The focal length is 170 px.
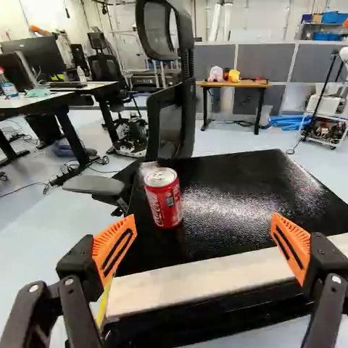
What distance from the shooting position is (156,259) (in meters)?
0.289

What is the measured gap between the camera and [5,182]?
7.251ft

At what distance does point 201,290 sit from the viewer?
9.14 inches

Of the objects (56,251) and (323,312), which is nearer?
(323,312)

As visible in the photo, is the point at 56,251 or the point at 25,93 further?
the point at 25,93

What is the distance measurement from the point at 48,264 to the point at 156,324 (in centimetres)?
134.9

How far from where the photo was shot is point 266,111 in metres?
2.703

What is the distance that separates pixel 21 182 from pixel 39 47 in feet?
4.565

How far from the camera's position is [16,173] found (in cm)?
236.3

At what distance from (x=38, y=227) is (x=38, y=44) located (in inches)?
65.98

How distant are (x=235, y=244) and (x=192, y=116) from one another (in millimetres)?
590

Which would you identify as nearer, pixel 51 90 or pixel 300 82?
pixel 51 90

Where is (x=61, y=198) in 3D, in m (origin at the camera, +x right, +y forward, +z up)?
(-1.056, 1.839, -0.237)

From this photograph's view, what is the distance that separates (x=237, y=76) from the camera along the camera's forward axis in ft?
7.994

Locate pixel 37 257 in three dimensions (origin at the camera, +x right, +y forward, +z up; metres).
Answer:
(-0.923, 1.305, -0.575)

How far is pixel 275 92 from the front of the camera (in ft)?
8.860

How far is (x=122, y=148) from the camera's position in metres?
2.357
